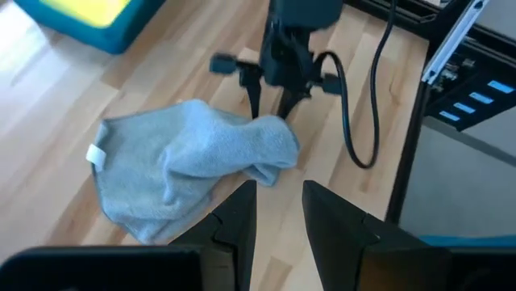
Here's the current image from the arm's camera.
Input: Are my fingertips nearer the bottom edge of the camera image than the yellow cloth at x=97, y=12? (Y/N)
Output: Y.
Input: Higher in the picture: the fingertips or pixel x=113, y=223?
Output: In the picture, the fingertips appear higher than pixel x=113, y=223.
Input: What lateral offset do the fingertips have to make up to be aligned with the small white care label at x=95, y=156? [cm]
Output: Lining my fingers up with the small white care label at x=95, y=156 takes a sideways move of 23.2 cm left.
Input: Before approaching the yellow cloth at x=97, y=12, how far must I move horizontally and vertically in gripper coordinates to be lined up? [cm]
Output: To line the gripper up with the yellow cloth at x=97, y=12 in its own frame, it should move 25.8 cm left and 11.4 cm up.
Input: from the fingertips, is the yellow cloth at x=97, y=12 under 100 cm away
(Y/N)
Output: Y
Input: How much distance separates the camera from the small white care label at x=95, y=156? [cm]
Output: The z-distance from the camera to the small white care label at x=95, y=156 is 34.9 cm.
